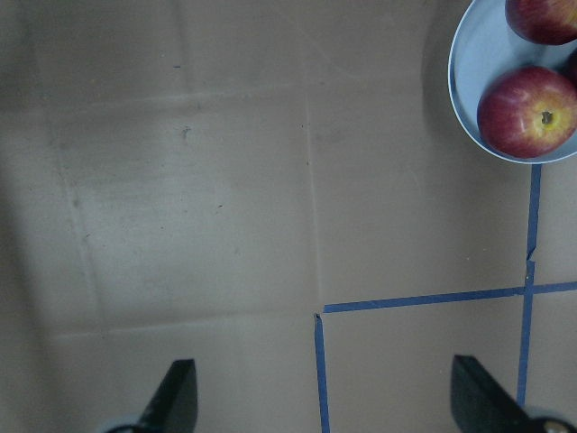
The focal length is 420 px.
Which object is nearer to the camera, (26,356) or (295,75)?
(295,75)

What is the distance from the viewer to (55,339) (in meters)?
0.473

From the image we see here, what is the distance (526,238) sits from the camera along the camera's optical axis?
451 millimetres

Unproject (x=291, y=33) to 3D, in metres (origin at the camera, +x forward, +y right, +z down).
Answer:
(0.394, -0.002, -0.170)

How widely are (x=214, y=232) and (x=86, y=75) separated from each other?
196 millimetres

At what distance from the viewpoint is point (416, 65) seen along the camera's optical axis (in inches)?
15.85

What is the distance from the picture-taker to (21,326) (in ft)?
1.535

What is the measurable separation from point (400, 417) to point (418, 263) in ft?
0.660

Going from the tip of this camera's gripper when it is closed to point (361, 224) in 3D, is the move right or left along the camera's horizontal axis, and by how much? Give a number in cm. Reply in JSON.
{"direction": "right", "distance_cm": 6.1}

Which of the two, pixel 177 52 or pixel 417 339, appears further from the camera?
pixel 417 339

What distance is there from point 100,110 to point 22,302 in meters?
0.234

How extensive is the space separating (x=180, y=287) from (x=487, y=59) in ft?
1.276

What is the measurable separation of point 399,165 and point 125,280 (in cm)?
31.9

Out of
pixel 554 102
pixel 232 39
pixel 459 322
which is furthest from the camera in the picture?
pixel 459 322

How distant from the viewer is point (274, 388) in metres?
0.495

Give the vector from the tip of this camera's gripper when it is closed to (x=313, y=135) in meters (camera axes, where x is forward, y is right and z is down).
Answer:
(0.259, 0.009, -0.138)

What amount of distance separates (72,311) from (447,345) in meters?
0.429

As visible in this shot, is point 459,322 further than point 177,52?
Yes

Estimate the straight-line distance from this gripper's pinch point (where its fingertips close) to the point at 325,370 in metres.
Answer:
0.354

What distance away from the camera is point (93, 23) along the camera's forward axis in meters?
0.388

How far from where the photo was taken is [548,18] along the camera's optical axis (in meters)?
0.331

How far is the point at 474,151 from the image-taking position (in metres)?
0.425

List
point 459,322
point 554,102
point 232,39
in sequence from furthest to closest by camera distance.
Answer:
1. point 459,322
2. point 232,39
3. point 554,102

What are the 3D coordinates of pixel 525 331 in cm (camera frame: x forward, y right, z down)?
(48.2, 26.8, 13.7)

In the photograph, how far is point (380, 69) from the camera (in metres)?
0.403

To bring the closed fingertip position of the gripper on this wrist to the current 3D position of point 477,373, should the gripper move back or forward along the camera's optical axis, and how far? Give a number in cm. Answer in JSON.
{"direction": "back", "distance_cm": 3.1}

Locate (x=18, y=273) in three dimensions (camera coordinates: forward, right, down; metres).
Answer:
(0.451, -0.300, 0.065)
